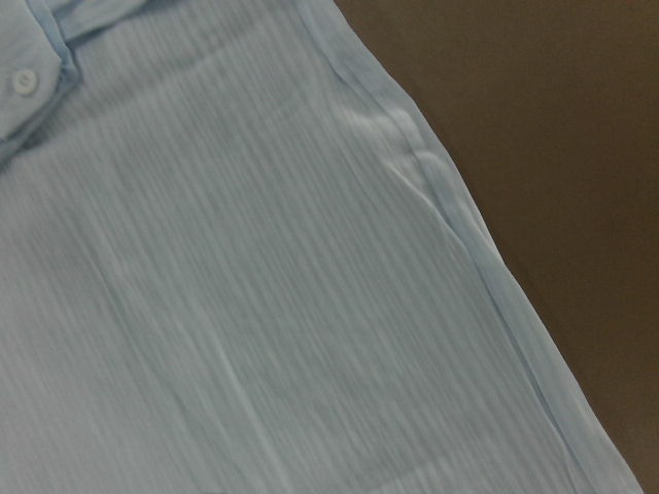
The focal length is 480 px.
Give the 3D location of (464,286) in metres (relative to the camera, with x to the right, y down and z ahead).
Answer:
(0.057, 0.018, 0.203)

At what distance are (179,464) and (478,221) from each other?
6.81 inches

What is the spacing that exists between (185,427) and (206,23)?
0.19 m

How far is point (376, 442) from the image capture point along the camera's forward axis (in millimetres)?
208

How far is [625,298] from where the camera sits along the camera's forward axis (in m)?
0.19

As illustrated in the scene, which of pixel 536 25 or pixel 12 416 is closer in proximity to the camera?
pixel 536 25

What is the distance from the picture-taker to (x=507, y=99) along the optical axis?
20.1cm

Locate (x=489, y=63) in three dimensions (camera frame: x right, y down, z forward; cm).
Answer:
(6.7, -7.7, 20.2)

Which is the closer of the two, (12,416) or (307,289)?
(307,289)

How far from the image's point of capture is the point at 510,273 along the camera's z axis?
0.20 metres

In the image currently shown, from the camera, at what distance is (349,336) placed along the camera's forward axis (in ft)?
0.69

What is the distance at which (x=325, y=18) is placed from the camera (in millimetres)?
209

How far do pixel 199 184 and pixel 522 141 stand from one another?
14.4cm

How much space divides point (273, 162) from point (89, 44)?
0.355ft

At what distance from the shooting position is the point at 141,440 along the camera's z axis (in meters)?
0.22

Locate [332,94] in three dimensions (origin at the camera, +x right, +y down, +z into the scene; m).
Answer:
(0.001, -0.067, 0.211)

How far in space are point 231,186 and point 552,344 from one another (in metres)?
0.15

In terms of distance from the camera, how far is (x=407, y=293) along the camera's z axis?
0.21 m

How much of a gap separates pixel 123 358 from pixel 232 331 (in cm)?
5.5

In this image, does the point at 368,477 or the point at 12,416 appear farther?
the point at 12,416

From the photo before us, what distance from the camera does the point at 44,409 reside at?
231 mm
